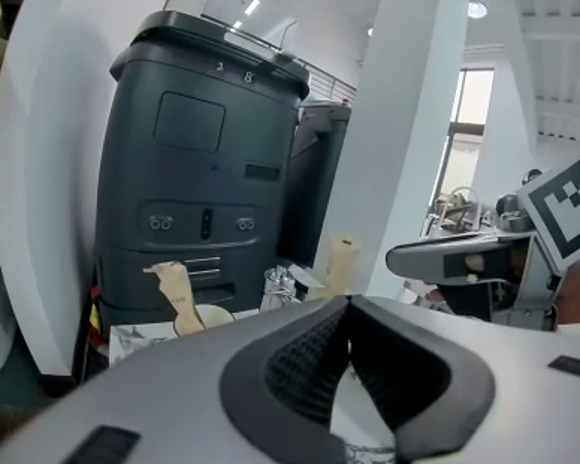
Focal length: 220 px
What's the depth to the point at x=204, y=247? 64.3 cm
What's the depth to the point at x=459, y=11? 34.1 cm
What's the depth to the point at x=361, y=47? 470.8 cm
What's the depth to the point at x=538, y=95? 155.9 cm
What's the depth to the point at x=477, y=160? 378.4 cm
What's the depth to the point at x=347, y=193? 64.1 cm
